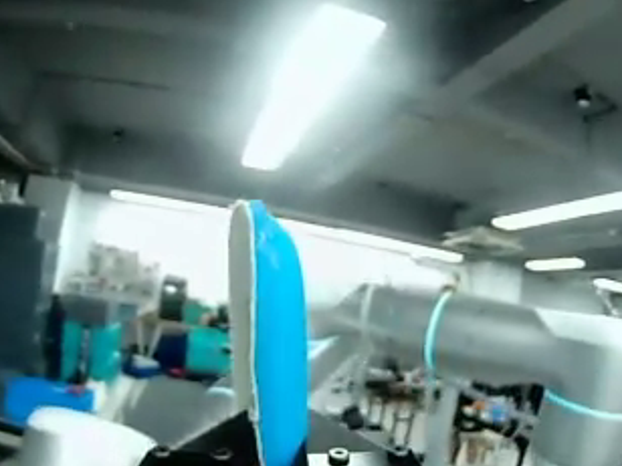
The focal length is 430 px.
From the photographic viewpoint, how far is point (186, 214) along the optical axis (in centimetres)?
498.3

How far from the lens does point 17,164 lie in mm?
4232

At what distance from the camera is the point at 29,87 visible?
3.469 m

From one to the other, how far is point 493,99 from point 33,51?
374.3 cm

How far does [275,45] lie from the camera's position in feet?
8.620

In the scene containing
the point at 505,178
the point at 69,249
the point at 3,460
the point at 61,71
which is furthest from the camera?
the point at 69,249

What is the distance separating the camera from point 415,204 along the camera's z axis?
5.264m

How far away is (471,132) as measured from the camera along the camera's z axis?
3.407 meters

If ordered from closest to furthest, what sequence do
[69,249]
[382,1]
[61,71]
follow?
[382,1]
[61,71]
[69,249]

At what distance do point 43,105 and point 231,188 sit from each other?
237.4 centimetres

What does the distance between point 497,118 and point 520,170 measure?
137.9 centimetres

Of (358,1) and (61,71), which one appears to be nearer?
(358,1)

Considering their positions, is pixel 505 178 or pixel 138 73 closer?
pixel 138 73

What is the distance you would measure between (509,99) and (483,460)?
2.550 m

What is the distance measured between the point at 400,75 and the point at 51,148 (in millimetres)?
3854

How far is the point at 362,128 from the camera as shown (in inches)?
133.57

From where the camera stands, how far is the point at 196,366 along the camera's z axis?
2.715 metres

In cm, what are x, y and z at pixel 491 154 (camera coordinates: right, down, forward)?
(167.8, -74.7, 367.9)

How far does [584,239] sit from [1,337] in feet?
20.249

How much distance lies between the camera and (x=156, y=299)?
458.4 centimetres

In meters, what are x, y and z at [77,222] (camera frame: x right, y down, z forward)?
(-2.800, -0.160, 4.607)

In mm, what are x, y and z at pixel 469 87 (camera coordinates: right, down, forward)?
(951, -877, 2333)
